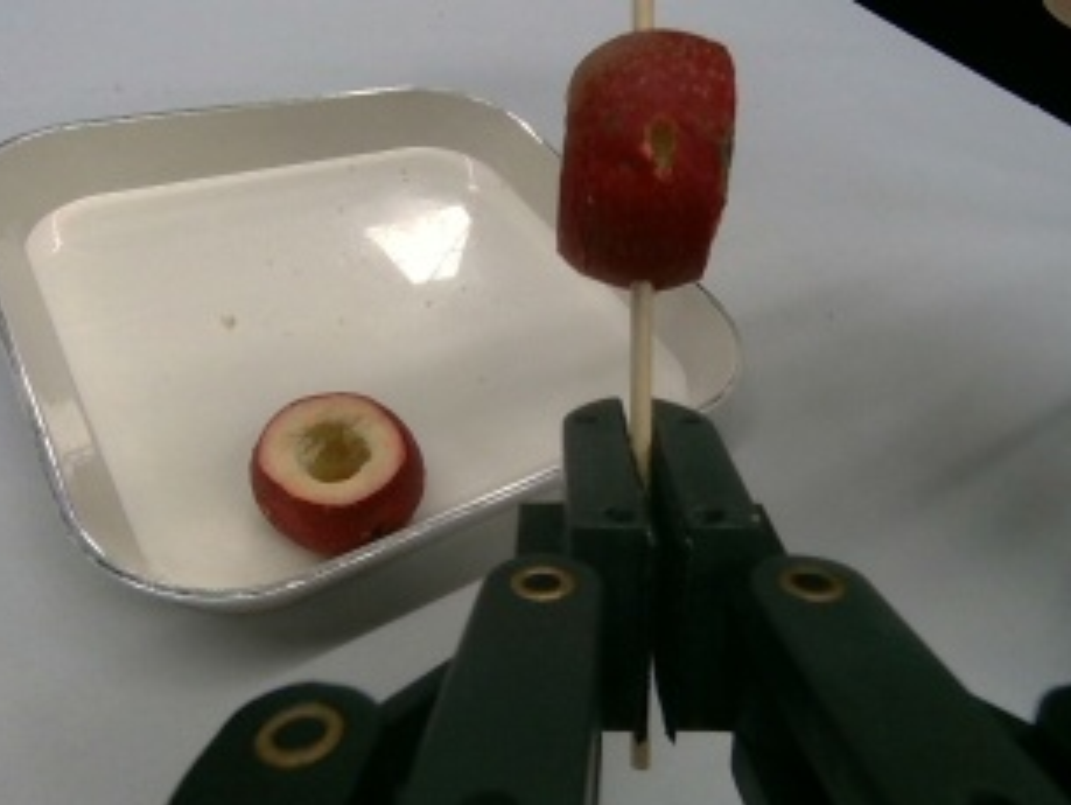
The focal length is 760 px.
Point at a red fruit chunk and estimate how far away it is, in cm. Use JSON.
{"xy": [652, 96], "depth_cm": 7.1}
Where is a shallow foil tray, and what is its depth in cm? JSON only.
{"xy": [246, 253], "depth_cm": 19.8}
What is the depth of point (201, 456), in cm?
15.5
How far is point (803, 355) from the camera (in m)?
0.221
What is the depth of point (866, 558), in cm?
17.5
